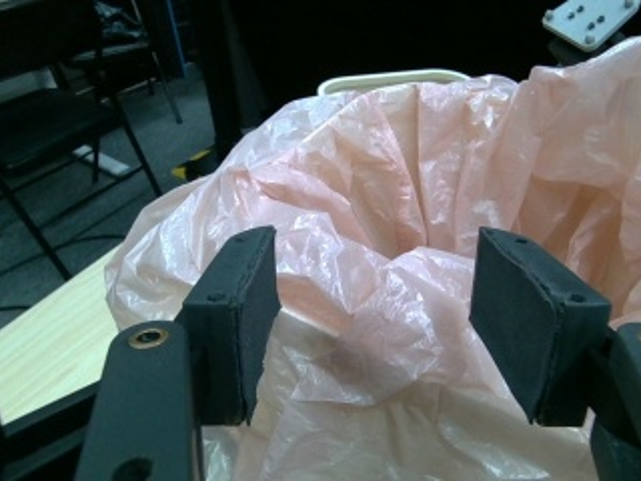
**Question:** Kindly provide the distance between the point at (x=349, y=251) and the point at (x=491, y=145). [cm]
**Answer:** About 12.0 cm

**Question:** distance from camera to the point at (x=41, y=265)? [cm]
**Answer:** About 150.0 cm

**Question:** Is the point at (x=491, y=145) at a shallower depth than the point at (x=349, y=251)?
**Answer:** No

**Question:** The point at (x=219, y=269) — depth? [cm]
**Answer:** About 8.4 cm

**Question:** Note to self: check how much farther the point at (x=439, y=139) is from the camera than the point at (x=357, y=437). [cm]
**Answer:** About 11.9 cm

